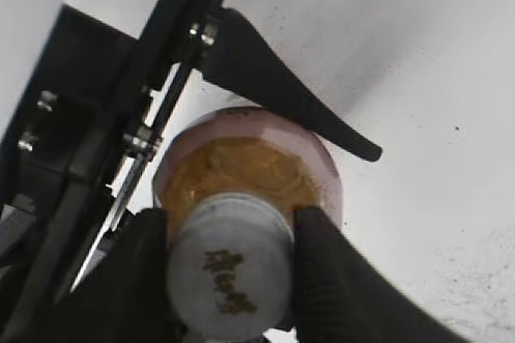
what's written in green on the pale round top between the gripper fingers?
the marks on the pale round top are brown, not green.
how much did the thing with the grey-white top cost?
i can't tell what it cost from a photo.
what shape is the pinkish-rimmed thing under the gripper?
round
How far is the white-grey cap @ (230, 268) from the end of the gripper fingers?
0.014 m
